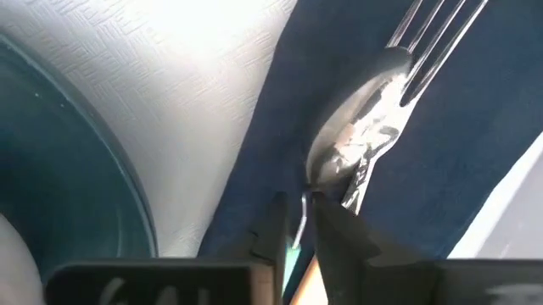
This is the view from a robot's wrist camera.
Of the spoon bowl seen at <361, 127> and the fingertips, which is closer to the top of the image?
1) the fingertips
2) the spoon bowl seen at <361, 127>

2) the spoon bowl seen at <361, 127>

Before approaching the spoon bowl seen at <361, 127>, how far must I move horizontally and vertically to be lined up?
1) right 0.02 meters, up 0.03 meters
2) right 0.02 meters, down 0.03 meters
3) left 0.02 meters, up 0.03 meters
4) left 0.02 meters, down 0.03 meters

1) right 0.02 meters, up 0.03 meters

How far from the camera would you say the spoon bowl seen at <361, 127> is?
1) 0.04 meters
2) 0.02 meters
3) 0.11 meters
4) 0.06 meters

3) 0.11 meters

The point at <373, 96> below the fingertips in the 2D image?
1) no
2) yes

1) no

